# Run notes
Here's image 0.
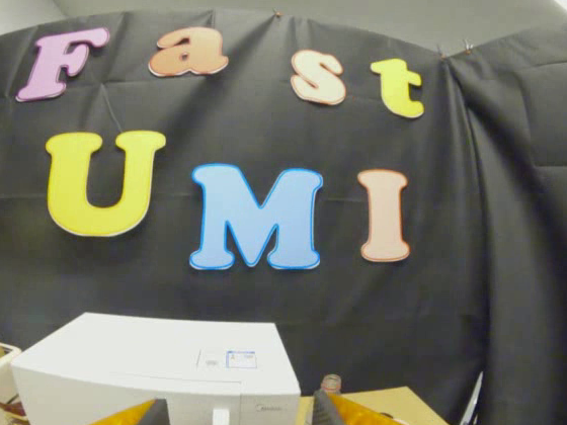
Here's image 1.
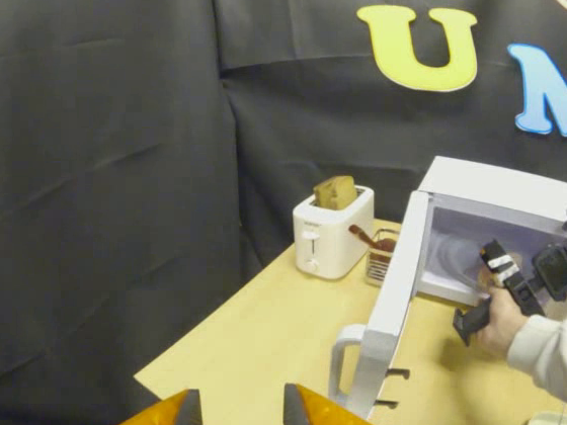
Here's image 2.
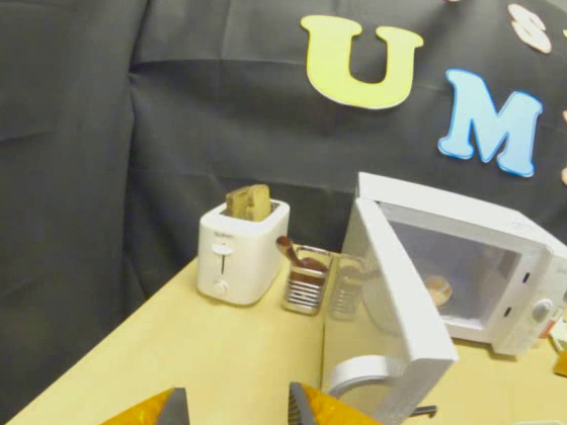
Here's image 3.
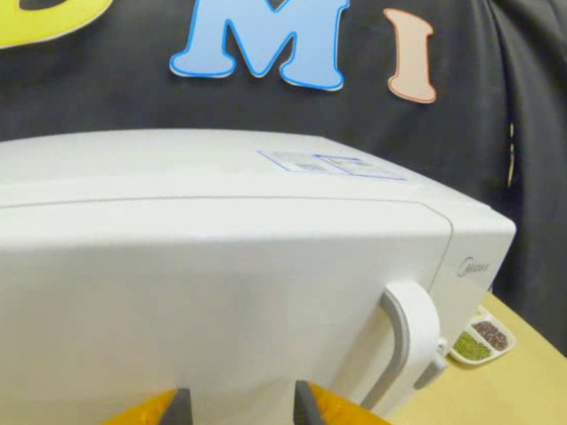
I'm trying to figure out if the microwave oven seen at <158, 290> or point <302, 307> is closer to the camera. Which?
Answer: microwave oven seen at <158, 290>
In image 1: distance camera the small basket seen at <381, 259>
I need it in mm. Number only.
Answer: 679
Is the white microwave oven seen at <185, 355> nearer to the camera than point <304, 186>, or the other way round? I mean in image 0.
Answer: white microwave oven seen at <185, 355>
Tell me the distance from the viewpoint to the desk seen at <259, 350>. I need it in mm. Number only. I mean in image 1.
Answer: 534
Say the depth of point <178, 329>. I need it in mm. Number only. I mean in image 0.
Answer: 561
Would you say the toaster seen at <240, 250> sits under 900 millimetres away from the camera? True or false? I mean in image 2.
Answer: True
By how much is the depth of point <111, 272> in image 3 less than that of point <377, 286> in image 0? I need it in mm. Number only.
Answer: 842
